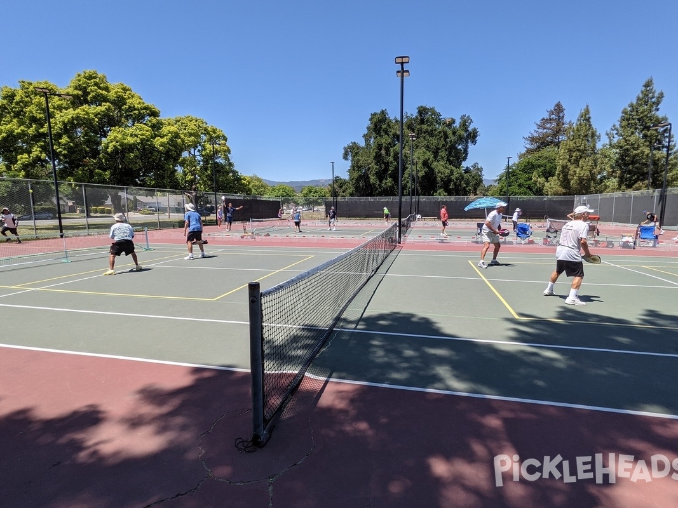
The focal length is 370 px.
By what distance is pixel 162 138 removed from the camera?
1253 inches

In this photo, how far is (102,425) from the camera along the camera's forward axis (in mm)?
3419

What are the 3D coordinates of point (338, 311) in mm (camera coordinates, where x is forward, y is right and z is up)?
(6746, -13, -1046)

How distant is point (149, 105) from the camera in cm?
3285

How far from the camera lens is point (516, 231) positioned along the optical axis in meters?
19.9

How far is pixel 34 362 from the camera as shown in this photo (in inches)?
186

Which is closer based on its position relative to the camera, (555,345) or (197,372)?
(197,372)

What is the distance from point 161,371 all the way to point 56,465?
161 centimetres

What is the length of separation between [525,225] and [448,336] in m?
16.5

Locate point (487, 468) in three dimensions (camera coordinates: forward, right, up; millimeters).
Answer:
(2841, 1138, -1648)

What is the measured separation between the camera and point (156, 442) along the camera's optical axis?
3.17 m

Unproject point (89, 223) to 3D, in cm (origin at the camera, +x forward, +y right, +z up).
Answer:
(2432, -1630, 201)

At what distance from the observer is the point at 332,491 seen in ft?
8.55

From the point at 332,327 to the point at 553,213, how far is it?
4949cm

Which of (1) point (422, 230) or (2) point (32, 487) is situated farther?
(1) point (422, 230)

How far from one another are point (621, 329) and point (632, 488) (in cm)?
418

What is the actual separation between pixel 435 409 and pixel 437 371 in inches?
35.0

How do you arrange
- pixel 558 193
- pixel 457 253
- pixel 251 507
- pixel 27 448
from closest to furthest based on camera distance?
pixel 251 507 < pixel 27 448 < pixel 457 253 < pixel 558 193

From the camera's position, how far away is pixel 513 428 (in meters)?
3.33

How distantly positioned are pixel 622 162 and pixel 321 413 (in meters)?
53.6

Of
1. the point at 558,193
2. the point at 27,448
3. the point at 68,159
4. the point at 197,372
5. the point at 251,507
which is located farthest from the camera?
the point at 558,193

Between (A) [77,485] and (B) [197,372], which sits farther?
(B) [197,372]

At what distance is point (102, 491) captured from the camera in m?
2.63
